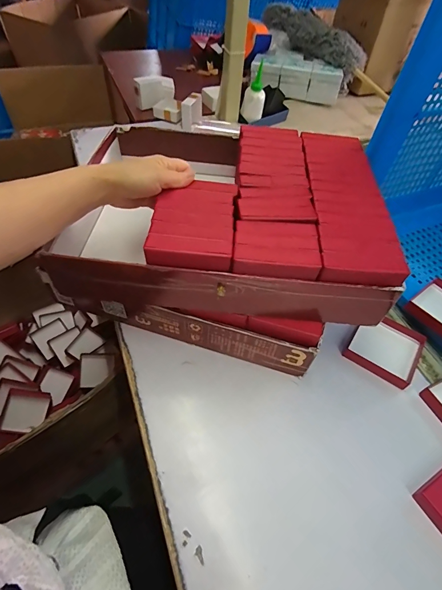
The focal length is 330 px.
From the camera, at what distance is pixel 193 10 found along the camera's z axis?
1.280 m

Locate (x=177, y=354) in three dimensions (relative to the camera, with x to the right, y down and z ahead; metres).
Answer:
(-0.063, 0.086, 0.479)

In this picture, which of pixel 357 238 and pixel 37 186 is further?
pixel 357 238

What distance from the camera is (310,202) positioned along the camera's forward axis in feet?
1.312

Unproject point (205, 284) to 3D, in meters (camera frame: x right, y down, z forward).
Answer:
(-0.017, -0.011, 0.365)

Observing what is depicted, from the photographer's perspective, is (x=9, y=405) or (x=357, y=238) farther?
(x=9, y=405)

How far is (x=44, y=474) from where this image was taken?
0.754 metres

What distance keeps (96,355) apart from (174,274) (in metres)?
0.657

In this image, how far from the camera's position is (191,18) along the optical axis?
1.300 metres

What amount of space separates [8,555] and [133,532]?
0.985ft

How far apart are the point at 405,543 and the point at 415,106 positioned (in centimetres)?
55.7

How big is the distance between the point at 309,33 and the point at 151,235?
41.83 inches

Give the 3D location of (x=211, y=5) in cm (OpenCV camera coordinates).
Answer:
(-3.5, -108.8, 124.4)

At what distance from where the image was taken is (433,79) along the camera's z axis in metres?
0.454

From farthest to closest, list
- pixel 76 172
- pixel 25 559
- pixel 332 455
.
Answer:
pixel 332 455, pixel 76 172, pixel 25 559

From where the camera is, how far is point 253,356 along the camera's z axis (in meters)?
0.454

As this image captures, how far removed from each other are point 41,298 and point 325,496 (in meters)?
0.973

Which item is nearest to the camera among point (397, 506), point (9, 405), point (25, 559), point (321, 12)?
point (25, 559)

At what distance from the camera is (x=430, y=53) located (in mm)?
429

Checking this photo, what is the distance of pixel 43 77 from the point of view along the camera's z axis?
1.214m

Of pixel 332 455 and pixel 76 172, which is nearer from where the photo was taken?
pixel 76 172

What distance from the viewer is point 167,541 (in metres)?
0.340

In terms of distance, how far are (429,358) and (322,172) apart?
1.035 feet
